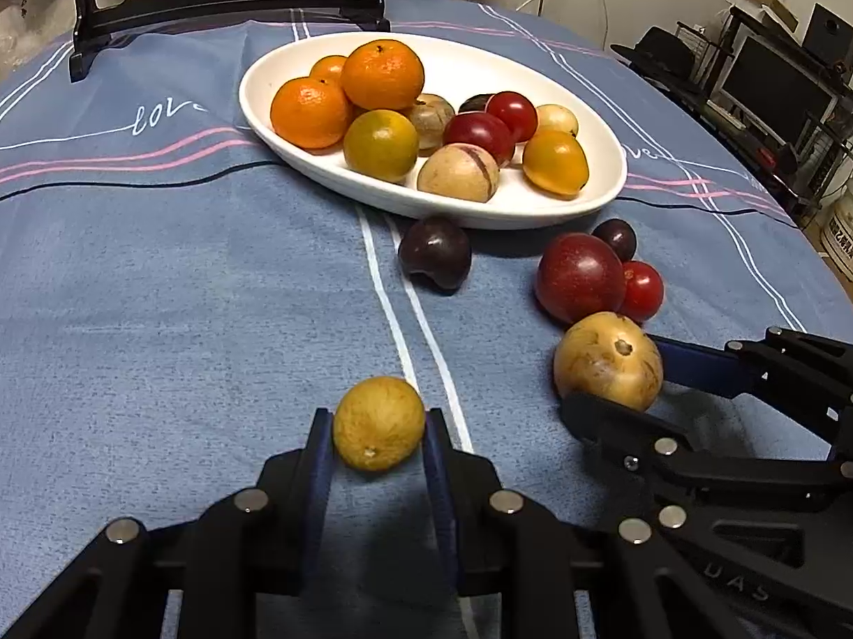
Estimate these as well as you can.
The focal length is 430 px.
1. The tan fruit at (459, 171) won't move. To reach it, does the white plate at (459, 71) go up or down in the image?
down
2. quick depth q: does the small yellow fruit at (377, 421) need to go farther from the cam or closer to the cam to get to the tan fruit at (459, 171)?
farther
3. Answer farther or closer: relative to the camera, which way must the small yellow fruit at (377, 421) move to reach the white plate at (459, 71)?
farther
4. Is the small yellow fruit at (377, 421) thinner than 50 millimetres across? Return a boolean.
true
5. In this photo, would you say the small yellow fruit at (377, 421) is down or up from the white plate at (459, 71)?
down
